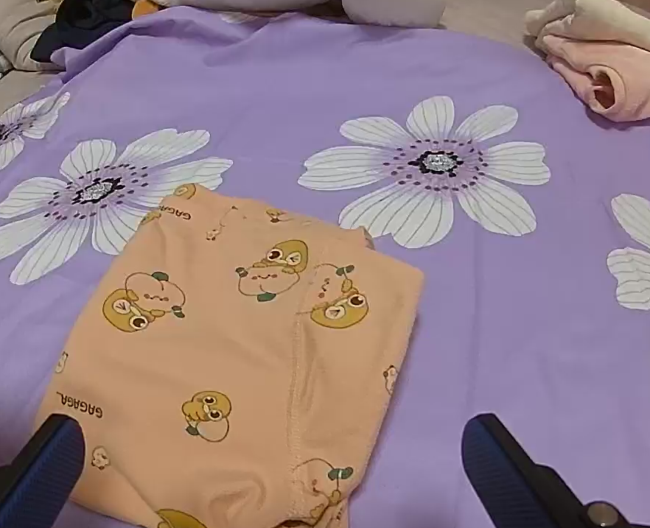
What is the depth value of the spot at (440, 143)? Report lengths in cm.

45.8cm

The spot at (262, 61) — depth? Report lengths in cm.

56.7cm

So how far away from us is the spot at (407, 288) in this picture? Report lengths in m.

0.244m

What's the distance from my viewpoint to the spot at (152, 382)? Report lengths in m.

0.215m

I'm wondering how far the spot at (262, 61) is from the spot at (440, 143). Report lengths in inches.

10.8in

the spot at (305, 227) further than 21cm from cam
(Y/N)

Y

